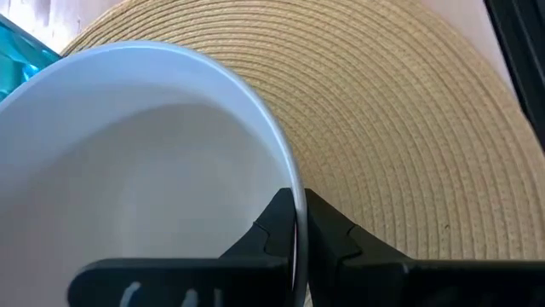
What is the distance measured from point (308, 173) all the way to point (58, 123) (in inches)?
5.18

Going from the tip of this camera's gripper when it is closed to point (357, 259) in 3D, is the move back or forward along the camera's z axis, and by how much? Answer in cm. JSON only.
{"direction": "back", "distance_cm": 5.3}

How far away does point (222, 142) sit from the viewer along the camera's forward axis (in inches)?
5.46

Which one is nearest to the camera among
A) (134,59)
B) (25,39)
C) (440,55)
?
(134,59)

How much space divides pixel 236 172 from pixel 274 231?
0.074 meters

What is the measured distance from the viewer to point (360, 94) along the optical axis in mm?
165

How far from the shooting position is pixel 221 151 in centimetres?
14.1

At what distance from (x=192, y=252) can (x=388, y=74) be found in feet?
0.493

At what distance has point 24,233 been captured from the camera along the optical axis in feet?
0.435

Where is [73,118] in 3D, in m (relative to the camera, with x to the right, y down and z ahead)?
(-0.100, -0.018, 0.136)

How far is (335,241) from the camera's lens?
0.066 m

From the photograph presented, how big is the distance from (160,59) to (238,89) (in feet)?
0.136

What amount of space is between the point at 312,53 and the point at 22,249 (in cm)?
18.9

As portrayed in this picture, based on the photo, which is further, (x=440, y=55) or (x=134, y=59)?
(x=440, y=55)

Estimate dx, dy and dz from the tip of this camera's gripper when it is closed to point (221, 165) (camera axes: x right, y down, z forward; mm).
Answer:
(-37, -14, 33)

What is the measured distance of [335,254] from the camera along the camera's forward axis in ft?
0.202

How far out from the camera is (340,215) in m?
0.081

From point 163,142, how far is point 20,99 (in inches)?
2.42

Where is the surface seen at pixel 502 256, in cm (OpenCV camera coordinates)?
(11.3, 5.0, 13.5)

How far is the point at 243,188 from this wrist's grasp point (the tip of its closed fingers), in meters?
0.040

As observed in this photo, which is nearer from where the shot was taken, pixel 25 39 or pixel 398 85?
pixel 398 85

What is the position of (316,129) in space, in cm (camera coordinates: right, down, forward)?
(2.5, -1.6, 16.7)

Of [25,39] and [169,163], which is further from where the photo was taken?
[25,39]

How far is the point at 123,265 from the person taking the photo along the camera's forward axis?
0.034 m

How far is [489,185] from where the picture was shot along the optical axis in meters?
0.142

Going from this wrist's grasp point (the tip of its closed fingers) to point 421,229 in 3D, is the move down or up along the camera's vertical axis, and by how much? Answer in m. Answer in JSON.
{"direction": "down", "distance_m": 0.020}

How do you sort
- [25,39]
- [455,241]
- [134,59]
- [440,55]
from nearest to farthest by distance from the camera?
[134,59]
[455,241]
[440,55]
[25,39]
